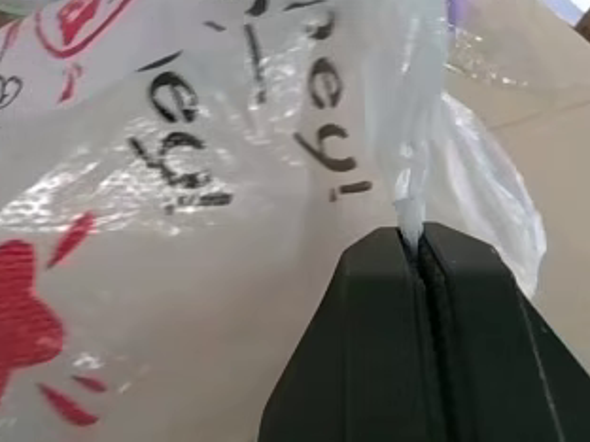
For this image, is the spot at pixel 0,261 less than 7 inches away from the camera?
yep
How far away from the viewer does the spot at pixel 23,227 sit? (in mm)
115
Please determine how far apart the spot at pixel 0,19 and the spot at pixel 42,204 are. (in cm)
18.1
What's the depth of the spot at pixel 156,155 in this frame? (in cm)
12.1
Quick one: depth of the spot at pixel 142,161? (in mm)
120
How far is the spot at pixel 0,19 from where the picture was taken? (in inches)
10.6
